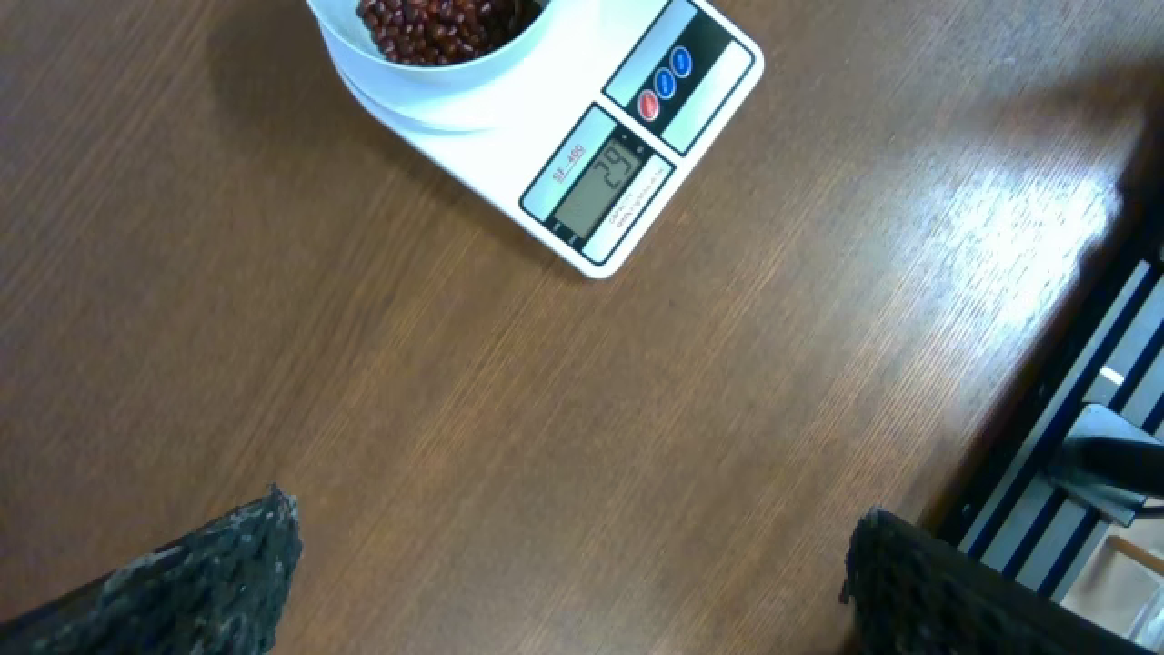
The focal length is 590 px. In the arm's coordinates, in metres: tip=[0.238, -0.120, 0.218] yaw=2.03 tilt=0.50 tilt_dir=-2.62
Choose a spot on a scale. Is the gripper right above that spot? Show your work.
Scale: pixel (628, 157)
Going straight down, the gripper lands at: (595, 409)
Gap right in the image ~ 0.017 m
Gap up in the image ~ 0.133 m
Image right, in the arm's axes = (cos(yaw), sin(yaw)) = (cos(2.03), sin(2.03)) = (-0.443, 0.896)
Image up, in the arm's axes = (-sin(yaw), cos(yaw)) = (-0.896, -0.443)
Move = gap right * image right + gap up * image up = 0.017 * (-0.443, 0.896) + 0.133 * (-0.896, -0.443) = (-0.127, -0.044) m
New position = tip + move = (0.238, -0.120) + (-0.127, -0.044) = (0.111, -0.164) m
Distance to move = sqrt((-0.127)**2 + (-0.044)**2) = 0.134 m
Lined up (within 0.02 m)? 0.134 >= 0.02, so no
